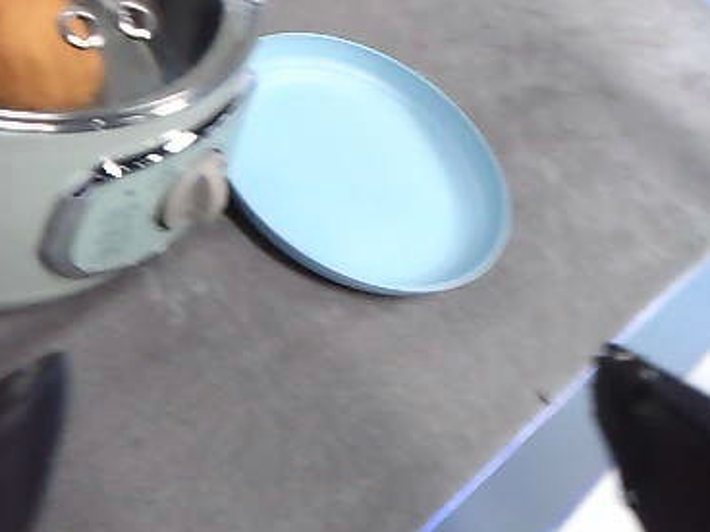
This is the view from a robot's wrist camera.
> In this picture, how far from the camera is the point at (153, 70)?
43.1cm.
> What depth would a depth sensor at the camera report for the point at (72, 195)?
31.3cm.
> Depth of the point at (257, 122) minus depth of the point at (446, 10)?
-18.6cm.
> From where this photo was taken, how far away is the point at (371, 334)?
47.7cm.
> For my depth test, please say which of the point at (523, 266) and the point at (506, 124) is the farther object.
The point at (506, 124).
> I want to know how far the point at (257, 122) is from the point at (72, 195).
22.1cm.
